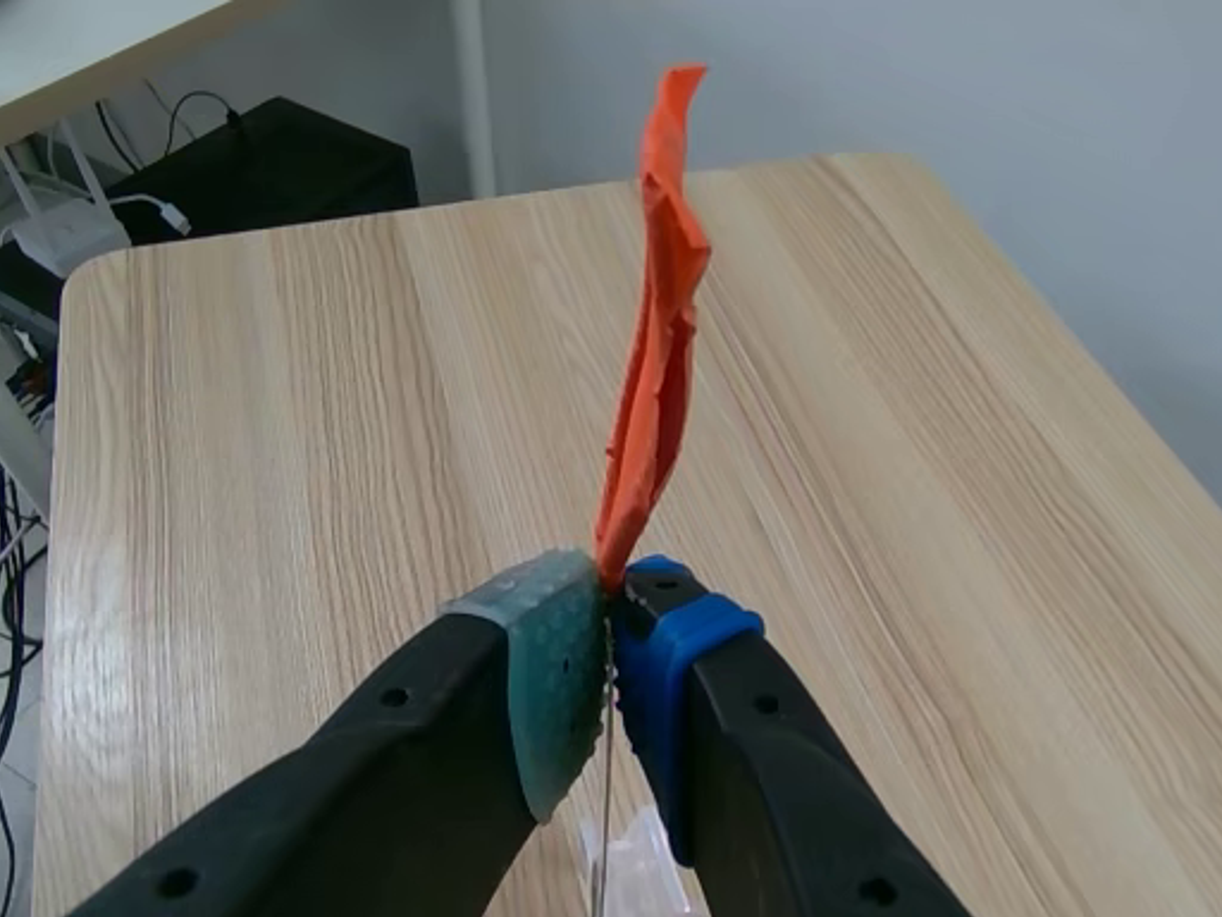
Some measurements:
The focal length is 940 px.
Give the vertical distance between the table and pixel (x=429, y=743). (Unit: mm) 311mm
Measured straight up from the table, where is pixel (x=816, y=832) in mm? 320mm
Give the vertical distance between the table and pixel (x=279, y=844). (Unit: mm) 321mm
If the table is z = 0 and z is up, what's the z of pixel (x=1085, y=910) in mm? 0mm
